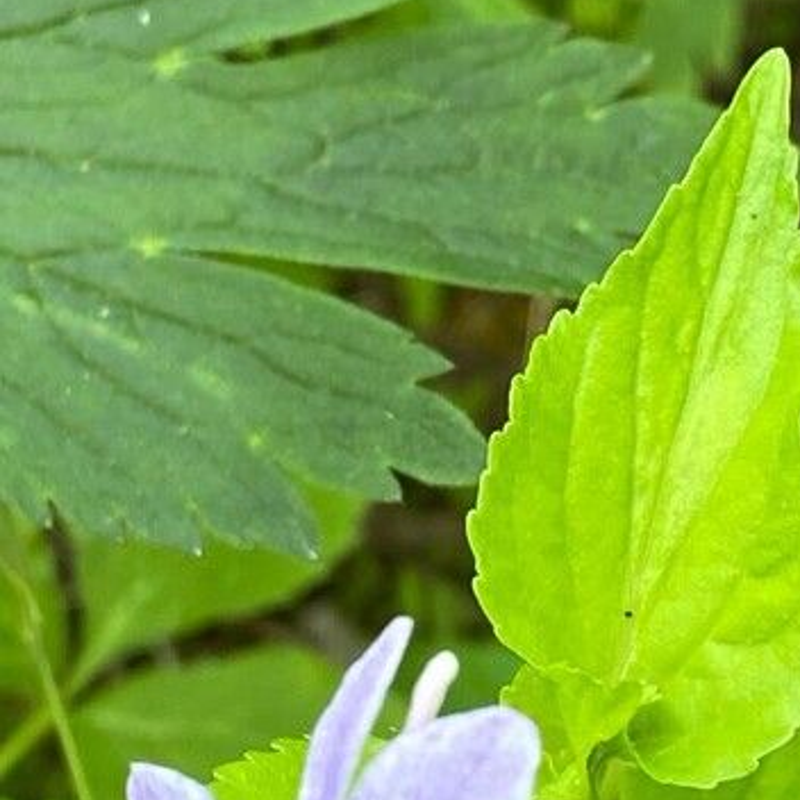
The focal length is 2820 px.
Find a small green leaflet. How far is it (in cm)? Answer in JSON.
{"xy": [680, 469], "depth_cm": 14.3}
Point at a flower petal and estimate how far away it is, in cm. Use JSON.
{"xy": [344, 744], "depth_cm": 12.0}
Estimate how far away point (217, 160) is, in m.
0.19
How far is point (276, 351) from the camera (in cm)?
18.2
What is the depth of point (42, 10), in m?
0.19
